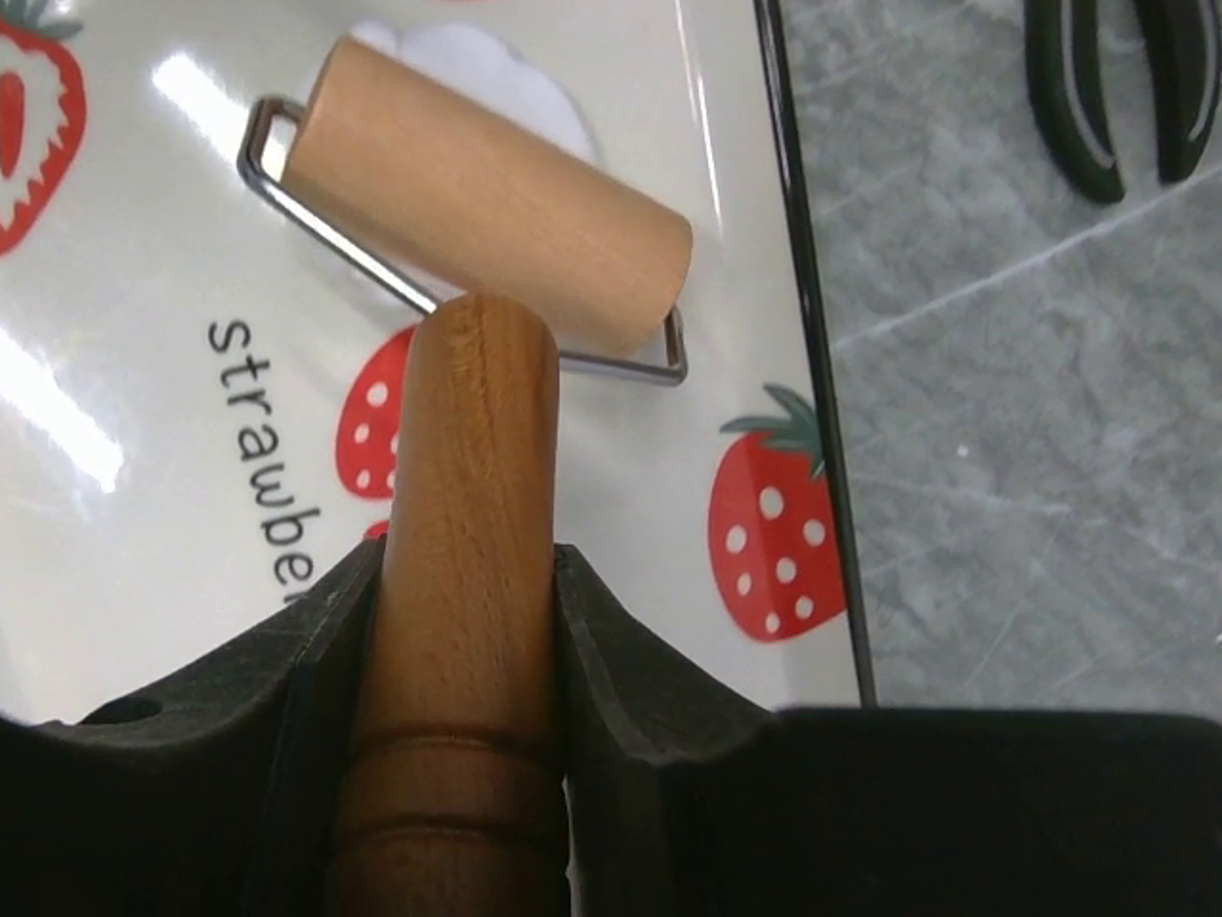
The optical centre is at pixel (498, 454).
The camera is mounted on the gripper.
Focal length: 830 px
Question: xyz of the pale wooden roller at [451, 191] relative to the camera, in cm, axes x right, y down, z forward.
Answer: (-1.1, -6.0, 18.8)

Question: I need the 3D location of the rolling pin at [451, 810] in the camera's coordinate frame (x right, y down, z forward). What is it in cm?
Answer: (-0.5, 4.1, 9.5)

